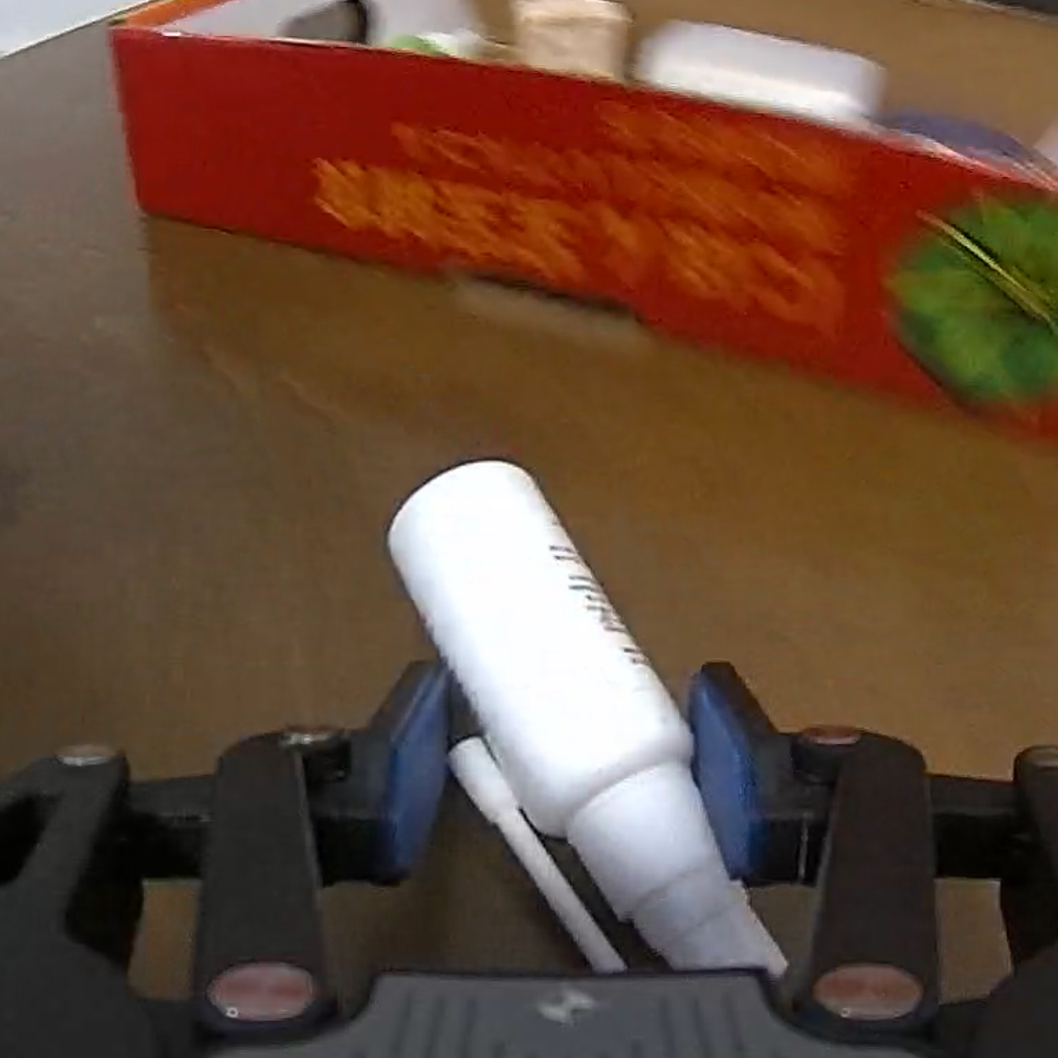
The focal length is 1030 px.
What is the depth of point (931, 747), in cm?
17.9
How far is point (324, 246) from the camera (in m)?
0.318
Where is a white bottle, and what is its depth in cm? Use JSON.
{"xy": [587, 739], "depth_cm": 13.0}
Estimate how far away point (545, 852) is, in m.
0.147
